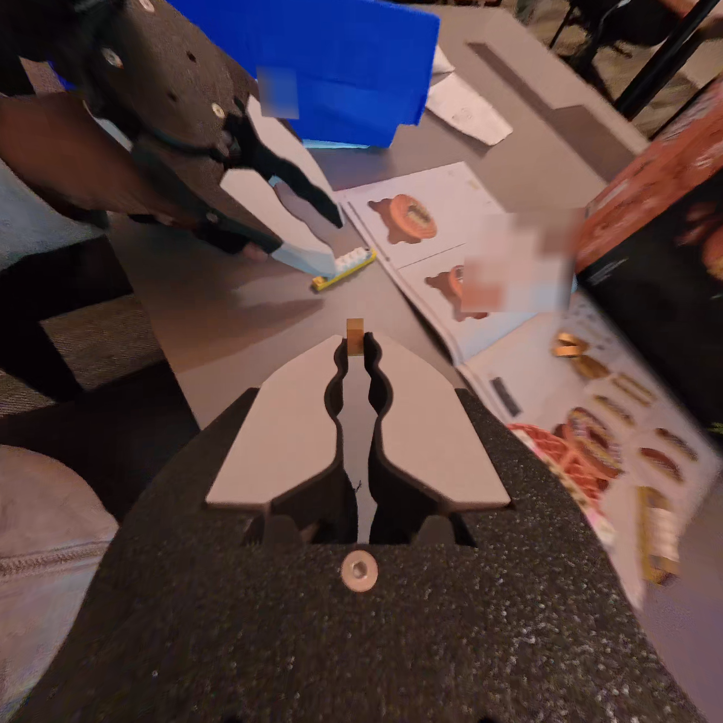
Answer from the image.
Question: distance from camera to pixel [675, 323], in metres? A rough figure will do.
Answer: 0.27 m

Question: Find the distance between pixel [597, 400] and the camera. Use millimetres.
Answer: 263 mm

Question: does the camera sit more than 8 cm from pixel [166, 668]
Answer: no

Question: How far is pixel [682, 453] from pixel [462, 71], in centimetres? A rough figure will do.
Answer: 54 cm

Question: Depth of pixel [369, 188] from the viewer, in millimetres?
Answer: 298 mm

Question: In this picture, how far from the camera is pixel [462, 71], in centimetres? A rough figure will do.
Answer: 44 cm

